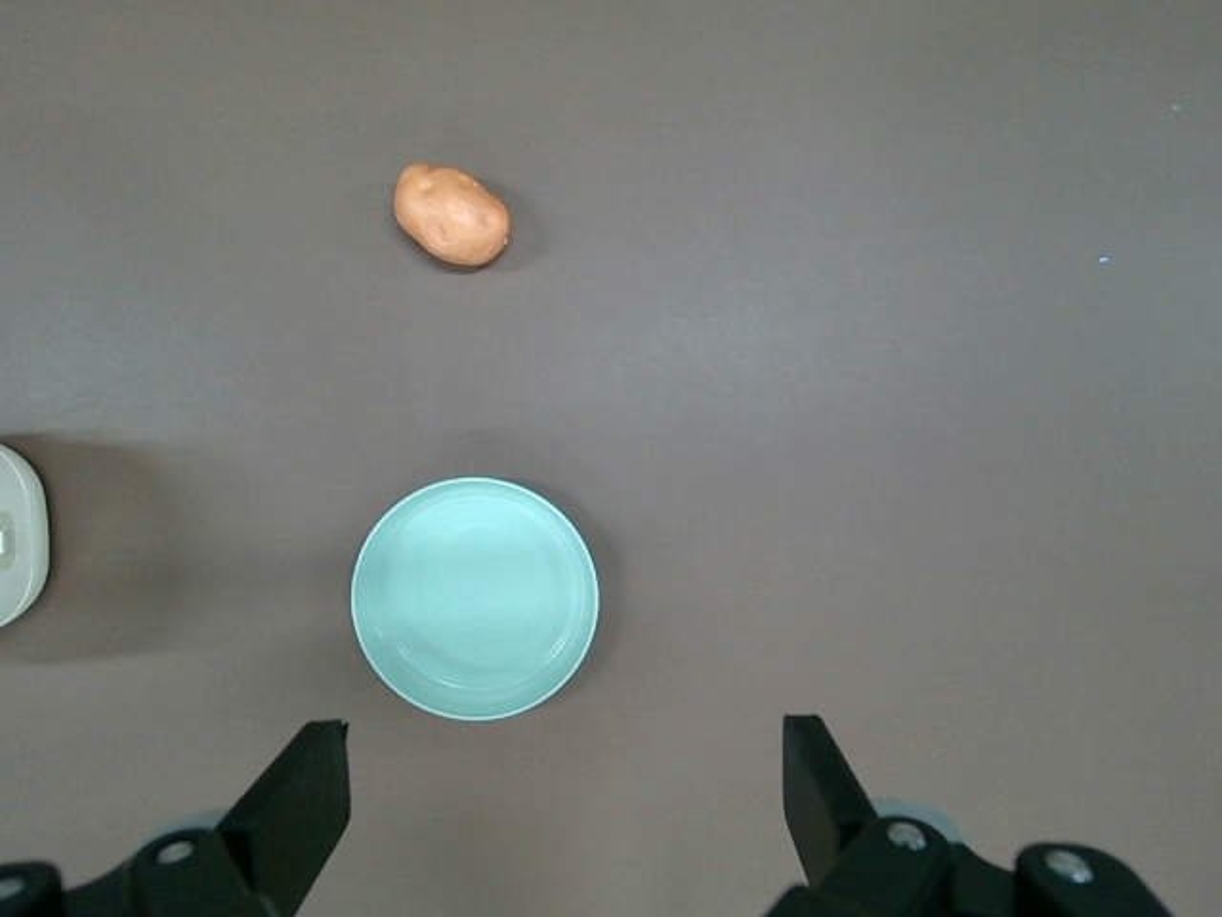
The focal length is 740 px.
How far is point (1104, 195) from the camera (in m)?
0.620
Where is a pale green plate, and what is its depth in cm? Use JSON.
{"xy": [474, 598], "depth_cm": 61.1}
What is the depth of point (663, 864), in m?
0.636
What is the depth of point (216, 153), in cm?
59.3
